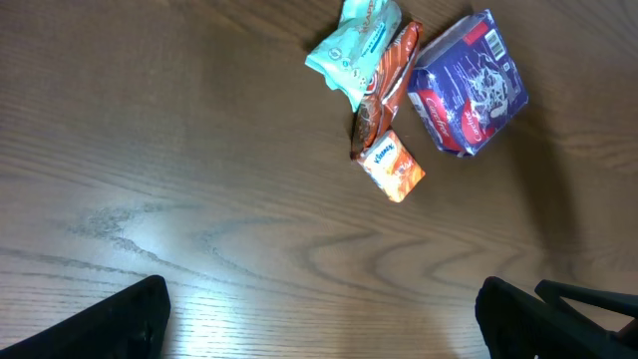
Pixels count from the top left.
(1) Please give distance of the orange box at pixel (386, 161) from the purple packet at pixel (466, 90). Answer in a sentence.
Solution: Going straight from the orange box at pixel (386, 161) to the purple packet at pixel (466, 90) covers 0.120 m.
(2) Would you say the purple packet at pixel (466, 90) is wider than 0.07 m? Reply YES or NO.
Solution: YES
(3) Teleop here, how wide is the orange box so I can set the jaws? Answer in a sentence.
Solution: Side to side, the width of the orange box is about 0.051 m.
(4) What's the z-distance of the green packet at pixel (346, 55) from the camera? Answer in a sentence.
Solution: The depth of the green packet at pixel (346, 55) is 0.331 m.
